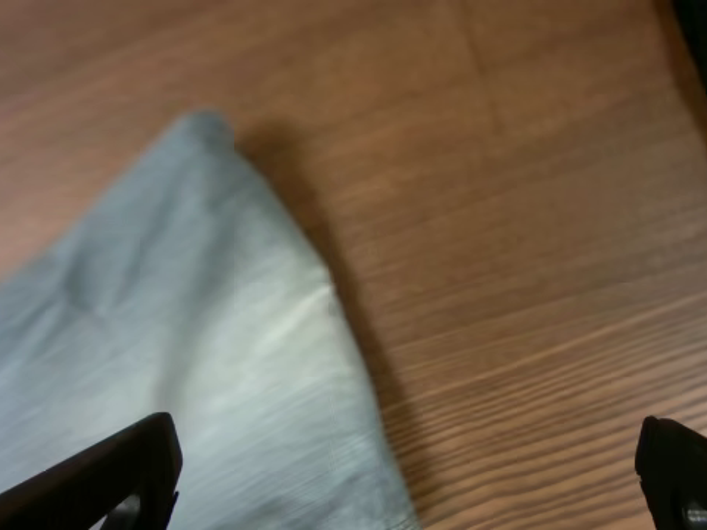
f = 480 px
**Question:** can u tell if the denim at column 173, row 339 is left or right of gripper
**Answer:** left

**Question:** Given the gripper's current pointing direction, how far ahead of the fingertips is the denim at column 173, row 339? Measure in cm. Just the number.
**Answer:** 14.6

